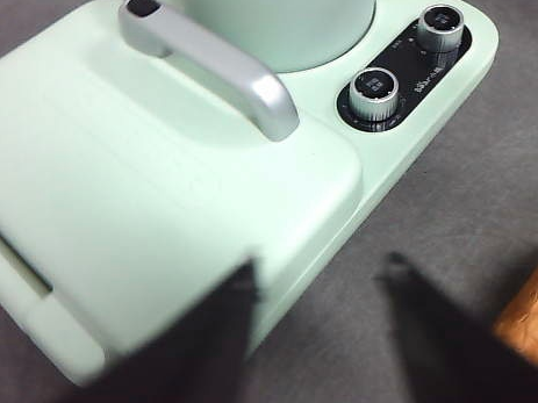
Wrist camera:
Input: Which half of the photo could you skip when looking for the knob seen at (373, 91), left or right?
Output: Left
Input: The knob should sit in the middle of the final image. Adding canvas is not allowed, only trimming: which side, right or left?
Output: Left
